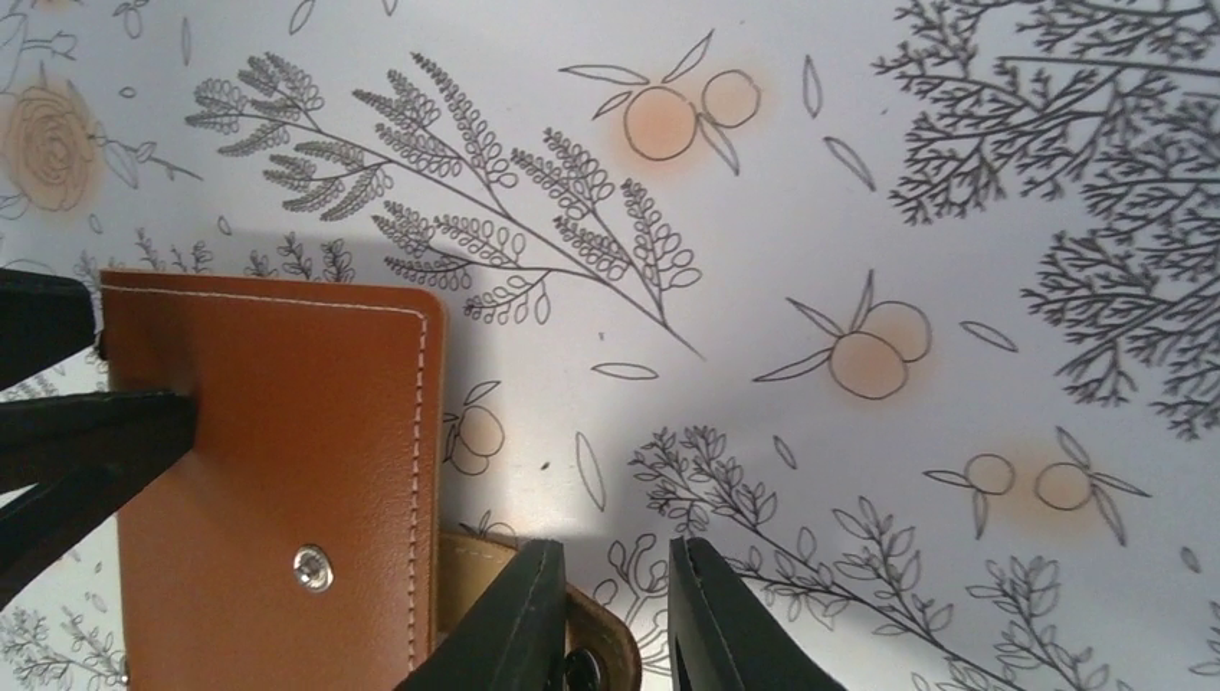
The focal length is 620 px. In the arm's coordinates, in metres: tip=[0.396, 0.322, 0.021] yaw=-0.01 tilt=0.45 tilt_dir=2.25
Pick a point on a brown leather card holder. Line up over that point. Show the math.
Brown leather card holder: at (307, 360)
Where the gripper would land: (642, 545)
Offset right in the image ≈ -0.057 m
Offset up in the image ≈ 0.031 m
Image right, in the arm's axes = (cos(yaw), sin(yaw)) = (cos(-0.01), sin(-0.01)) = (1.000, -0.010)
Image up, in the arm's axes = (-sin(yaw), cos(yaw)) = (0.010, 1.000)
Move = offset right × image right + offset up × image up = -0.057 × (1.000, -0.010) + 0.031 × (0.010, 1.000) = (-0.057, 0.032) m
New position = tip + move = (0.396, 0.322) + (-0.057, 0.032) = (0.339, 0.354) m
Distance to move = √((-0.057)² + 0.032²) = 0.065 m
Lined up before the move (within 0.02 m)? 0.065 ≥ 0.02, so no
